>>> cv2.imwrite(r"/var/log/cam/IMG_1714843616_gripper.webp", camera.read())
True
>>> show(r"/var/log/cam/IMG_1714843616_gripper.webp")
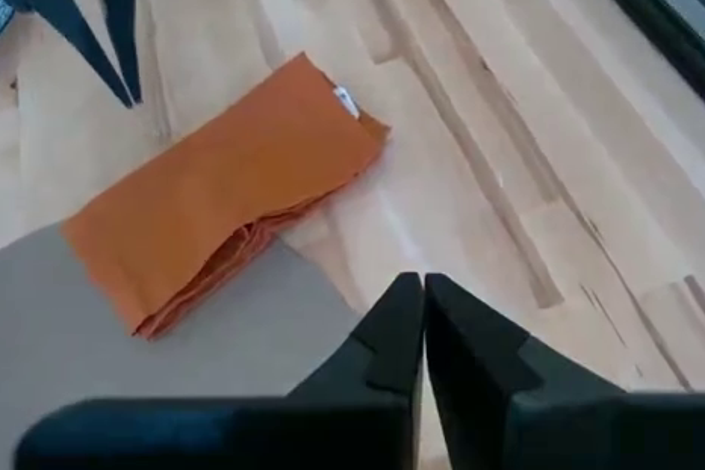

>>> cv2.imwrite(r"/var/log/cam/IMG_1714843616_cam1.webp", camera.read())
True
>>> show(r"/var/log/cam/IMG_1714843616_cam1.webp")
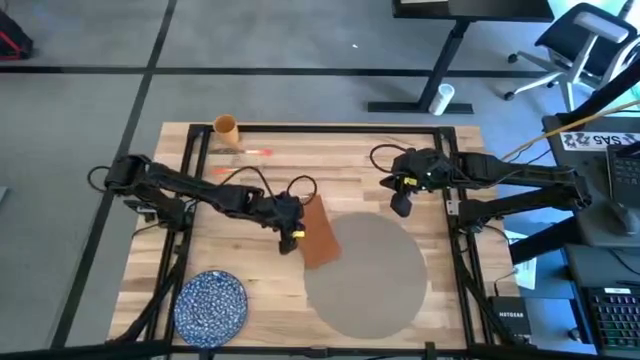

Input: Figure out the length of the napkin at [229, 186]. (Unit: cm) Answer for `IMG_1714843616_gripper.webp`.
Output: Approx. 22.6 cm
